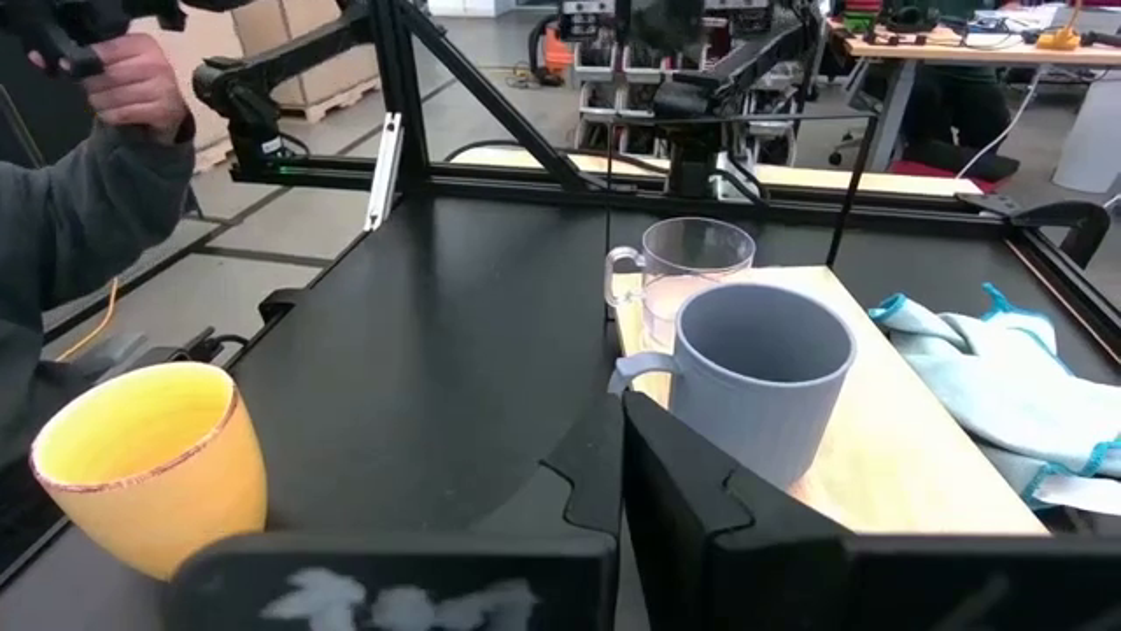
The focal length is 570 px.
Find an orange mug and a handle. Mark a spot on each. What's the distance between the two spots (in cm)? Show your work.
Orange mug: pixel (146, 453), depth ≈ 30.1 cm
Handle: pixel (643, 361), depth ≈ 27.8 cm
Offset across the image ≈ 26.7 cm
Depth offset = 30.1 - 27.8 = 2.3 cm
Total distance = sqrt(offset across the image^2 + depth offset^2) = sqrt(26.7^2 + 2.3^2) = 26.8 cm
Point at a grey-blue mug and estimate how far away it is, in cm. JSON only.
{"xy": [783, 365], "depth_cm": 31.2}
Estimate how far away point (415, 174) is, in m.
0.728
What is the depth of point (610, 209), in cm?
69.3
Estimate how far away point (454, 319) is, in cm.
51.6
